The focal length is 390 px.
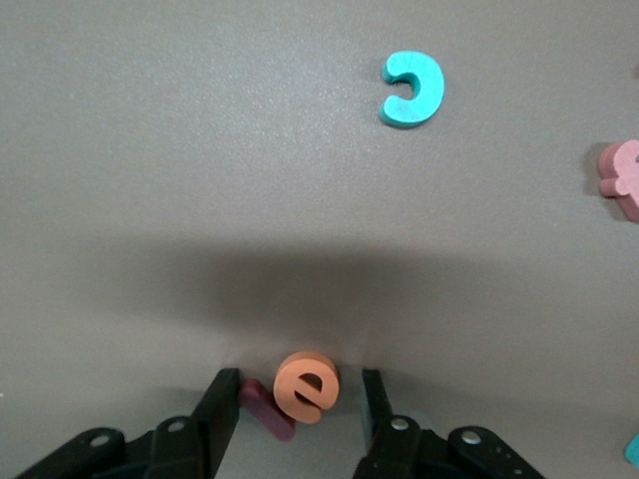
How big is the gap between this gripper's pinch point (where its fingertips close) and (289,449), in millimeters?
23

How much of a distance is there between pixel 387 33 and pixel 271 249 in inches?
3.53

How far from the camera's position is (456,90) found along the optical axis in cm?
14.2

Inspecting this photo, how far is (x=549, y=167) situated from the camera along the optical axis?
14.7 cm

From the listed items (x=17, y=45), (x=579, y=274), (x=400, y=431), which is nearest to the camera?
(x=400, y=431)

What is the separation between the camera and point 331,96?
0.14 metres

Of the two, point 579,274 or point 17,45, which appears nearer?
point 17,45

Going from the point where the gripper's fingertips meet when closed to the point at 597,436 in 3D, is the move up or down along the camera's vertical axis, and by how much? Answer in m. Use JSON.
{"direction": "down", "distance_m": 0.020}

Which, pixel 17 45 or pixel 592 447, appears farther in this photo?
pixel 592 447

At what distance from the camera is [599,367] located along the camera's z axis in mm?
159

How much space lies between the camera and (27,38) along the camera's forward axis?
0.13 meters

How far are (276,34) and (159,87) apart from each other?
46 millimetres

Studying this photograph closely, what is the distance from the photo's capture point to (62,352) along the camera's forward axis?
14.8 centimetres

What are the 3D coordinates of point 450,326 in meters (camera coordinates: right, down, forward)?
(0.051, 0.033, 0.154)

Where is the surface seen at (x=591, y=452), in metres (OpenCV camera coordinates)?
(0.115, 0.090, 0.165)

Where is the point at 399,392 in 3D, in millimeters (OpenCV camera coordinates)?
(31, 60, 157)

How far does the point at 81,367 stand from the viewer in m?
0.15

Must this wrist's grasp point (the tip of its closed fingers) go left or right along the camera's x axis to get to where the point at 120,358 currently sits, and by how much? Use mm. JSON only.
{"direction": "left", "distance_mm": 68}

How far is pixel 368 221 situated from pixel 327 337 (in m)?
0.05

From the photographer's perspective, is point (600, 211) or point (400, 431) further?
point (600, 211)

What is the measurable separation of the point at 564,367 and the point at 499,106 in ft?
0.36

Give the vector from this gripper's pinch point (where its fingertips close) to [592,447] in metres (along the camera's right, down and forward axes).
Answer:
(0.126, 0.025, 0.000)

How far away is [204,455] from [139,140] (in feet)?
0.36

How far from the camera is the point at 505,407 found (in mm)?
160

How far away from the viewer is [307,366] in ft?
0.48

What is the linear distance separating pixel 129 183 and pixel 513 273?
15.1 centimetres

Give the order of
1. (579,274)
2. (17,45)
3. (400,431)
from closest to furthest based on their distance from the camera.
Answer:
(400,431) < (17,45) < (579,274)
